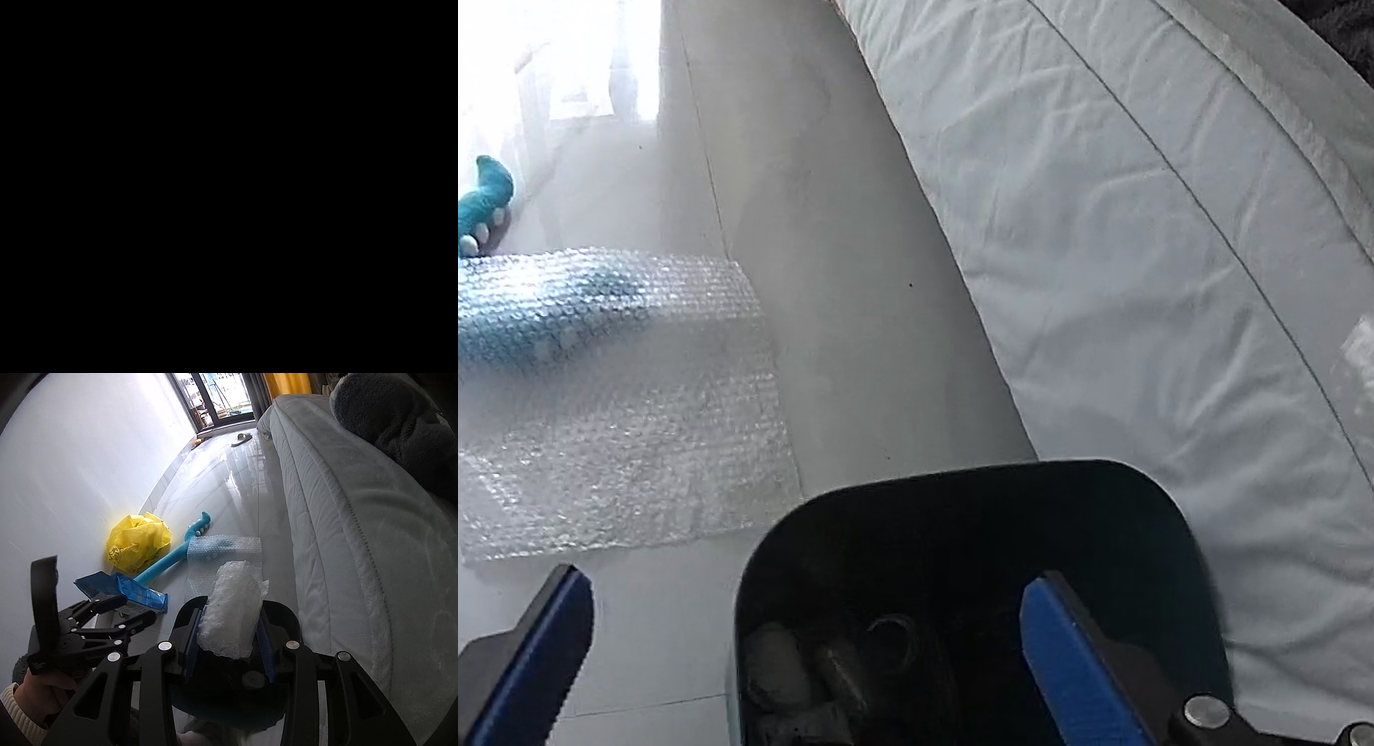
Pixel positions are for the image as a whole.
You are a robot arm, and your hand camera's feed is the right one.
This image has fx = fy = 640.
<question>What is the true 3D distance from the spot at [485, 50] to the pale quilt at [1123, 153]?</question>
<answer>90.1cm</answer>
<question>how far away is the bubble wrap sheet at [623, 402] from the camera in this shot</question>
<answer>51.7cm</answer>
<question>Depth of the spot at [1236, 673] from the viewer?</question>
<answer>26.1cm</answer>
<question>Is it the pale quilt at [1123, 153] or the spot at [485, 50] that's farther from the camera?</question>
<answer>The spot at [485, 50]</answer>
